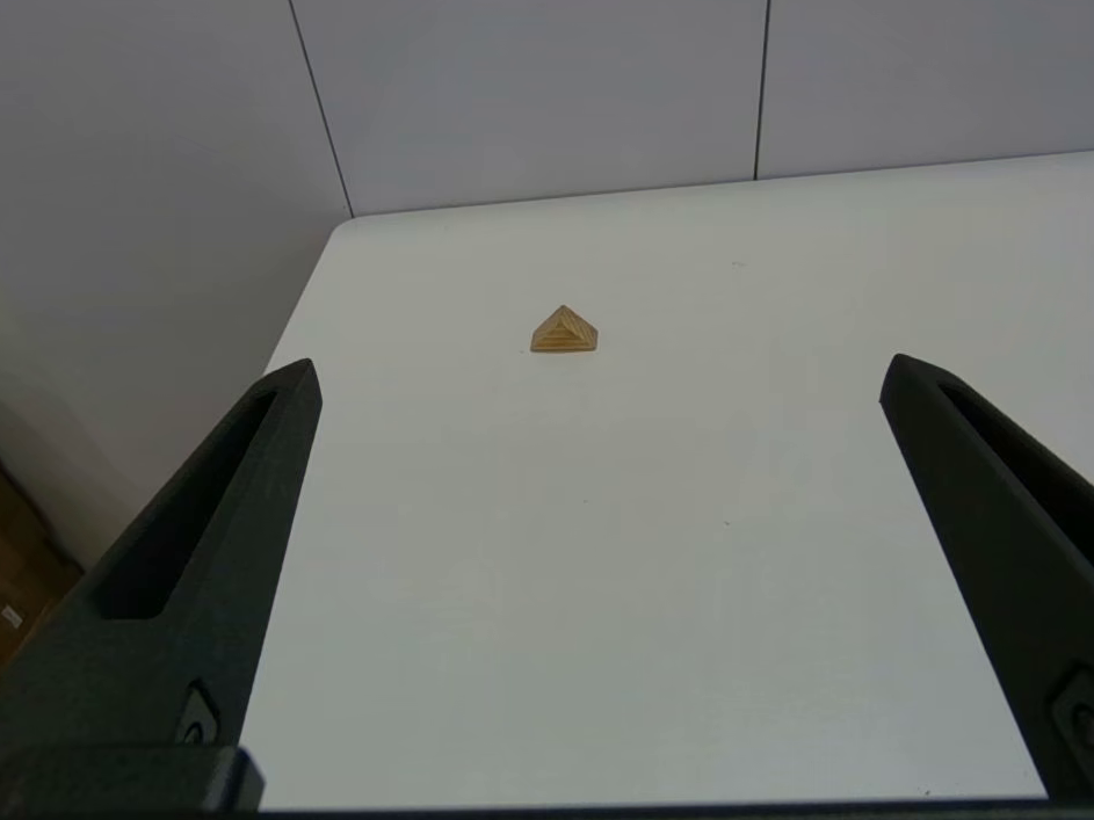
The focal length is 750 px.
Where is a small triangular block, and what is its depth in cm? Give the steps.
Location: (564, 334)
Edges: (536, 328), (595, 328)
Apparent span = 595 - 536 = 59 px
Real span ≈ 4.3 cm
Depth = focal length · real span / apparent span = 750 · 4.3 / 59 = 54.7 cm
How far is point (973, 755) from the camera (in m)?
0.31
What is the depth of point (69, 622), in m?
0.07
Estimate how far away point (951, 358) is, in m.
0.50
